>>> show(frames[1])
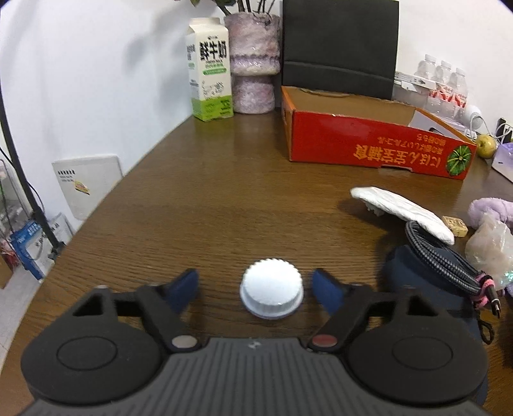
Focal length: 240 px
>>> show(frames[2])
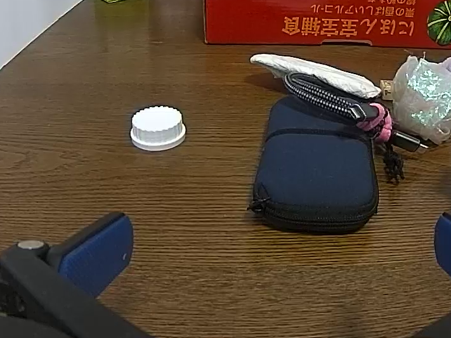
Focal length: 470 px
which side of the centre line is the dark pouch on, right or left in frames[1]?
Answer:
Right.
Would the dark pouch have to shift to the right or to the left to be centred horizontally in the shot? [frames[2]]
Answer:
Left.
